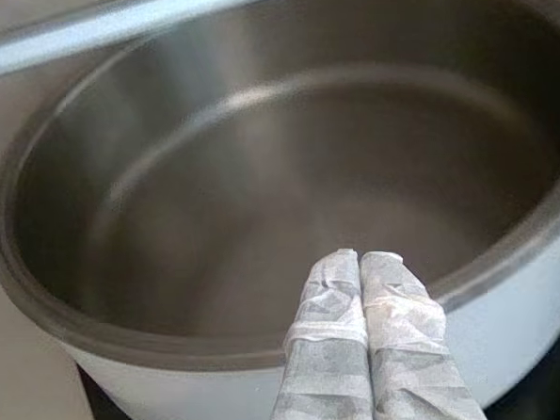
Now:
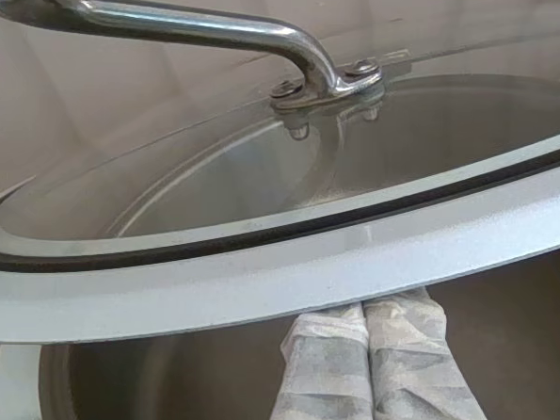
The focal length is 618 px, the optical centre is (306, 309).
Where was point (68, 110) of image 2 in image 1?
out of view
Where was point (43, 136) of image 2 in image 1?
out of view
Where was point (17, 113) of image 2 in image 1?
out of view
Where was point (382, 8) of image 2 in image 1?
out of view
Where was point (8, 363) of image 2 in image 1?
out of view
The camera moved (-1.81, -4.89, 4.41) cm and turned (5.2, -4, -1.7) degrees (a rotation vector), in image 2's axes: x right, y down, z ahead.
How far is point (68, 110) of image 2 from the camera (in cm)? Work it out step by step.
Same point in image 1: out of view, so can't triangulate
Depth by eye ≈ 42.8 cm
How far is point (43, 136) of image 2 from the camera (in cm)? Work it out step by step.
Same point in image 1: out of view, so can't triangulate
Depth by eye ≈ 43.0 cm
